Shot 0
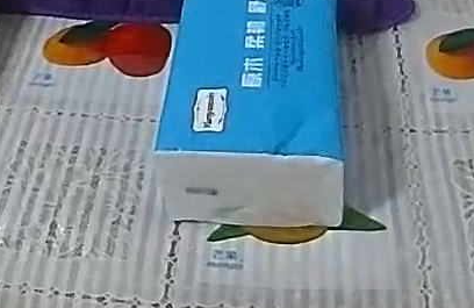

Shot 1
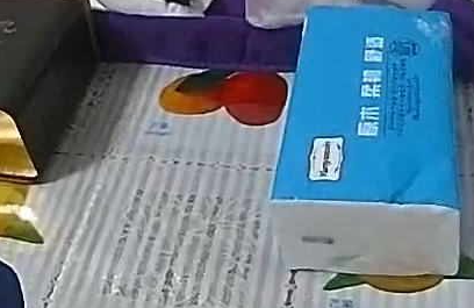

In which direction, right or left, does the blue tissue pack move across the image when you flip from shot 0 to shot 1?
right

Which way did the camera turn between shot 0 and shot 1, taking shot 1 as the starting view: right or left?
right

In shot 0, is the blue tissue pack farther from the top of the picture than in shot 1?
no

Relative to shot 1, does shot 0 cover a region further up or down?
down

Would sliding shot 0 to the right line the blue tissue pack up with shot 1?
yes

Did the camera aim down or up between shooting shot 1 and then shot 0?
down

